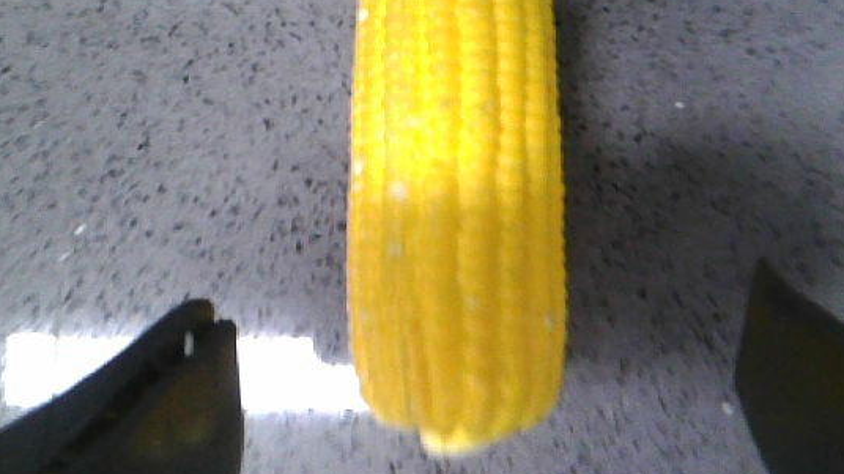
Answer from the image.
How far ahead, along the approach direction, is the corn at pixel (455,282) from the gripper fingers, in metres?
0.05 metres
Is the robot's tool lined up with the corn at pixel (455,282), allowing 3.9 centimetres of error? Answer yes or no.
yes
